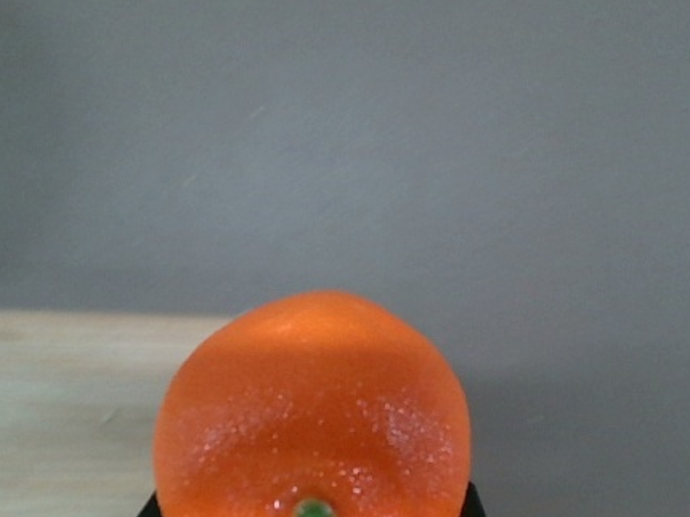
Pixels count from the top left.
Input: Please tell me the depth of pixel <389, 180> as seen from the camera. [mm]
Output: 274 mm.
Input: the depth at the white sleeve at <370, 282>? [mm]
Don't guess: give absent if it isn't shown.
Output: absent
Input: Find an orange and give the pixel. Don't guess: give absent if it isn't shown.
Output: <313, 445>
Input: Let me know whether pixel <556, 153> is farther from the camera than 100 mm.
Output: Yep.
